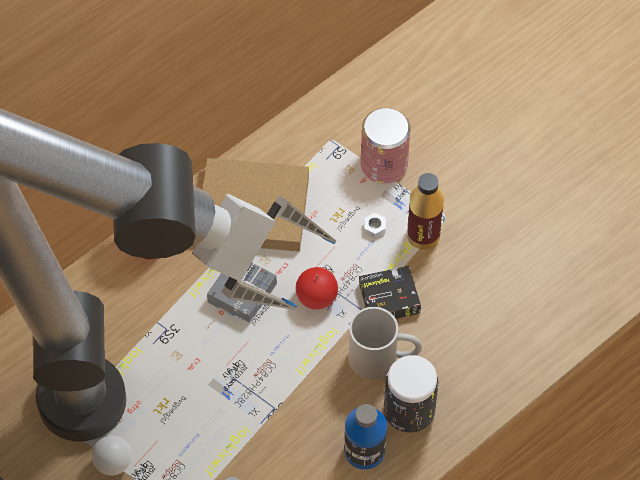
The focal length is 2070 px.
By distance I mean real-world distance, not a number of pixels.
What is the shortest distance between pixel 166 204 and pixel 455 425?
72.4 cm

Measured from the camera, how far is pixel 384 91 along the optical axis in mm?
3305

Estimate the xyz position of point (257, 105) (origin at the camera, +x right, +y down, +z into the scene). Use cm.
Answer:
(-12.0, -25.8, 396.5)

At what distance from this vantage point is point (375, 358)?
2.99 meters

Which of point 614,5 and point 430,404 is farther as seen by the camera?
point 614,5

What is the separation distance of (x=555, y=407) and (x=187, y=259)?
0.90 m

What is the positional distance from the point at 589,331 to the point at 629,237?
17.7 cm

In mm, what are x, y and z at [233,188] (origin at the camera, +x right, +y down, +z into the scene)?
(-133, -79, 3179)

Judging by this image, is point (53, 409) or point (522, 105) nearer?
point (53, 409)

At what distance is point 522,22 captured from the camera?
3.37 meters

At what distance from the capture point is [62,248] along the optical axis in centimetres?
381.7

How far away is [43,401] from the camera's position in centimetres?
299.3

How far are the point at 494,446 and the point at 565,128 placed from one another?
69.8 centimetres

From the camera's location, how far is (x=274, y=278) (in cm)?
310.3

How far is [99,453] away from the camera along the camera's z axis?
2.94 meters

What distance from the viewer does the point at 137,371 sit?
3.06 meters

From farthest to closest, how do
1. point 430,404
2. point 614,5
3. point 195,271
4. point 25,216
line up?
point 614,5 > point 195,271 > point 430,404 > point 25,216
